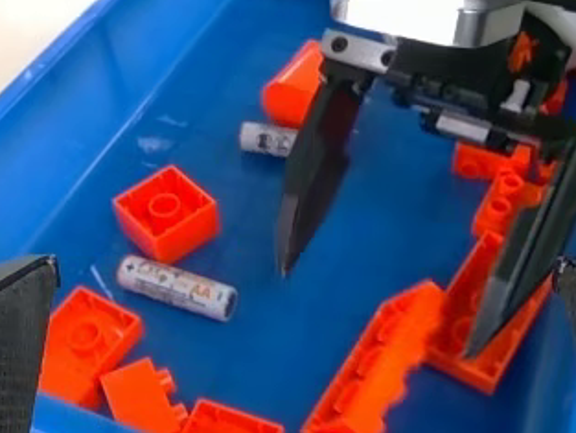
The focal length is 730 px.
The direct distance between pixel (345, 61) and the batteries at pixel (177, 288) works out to 3.9 inches.
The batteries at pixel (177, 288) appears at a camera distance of 10.3 inches.
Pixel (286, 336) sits 10.2 inches from the camera.
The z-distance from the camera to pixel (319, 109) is 10.4 inches.
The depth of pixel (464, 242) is 11.2 inches.
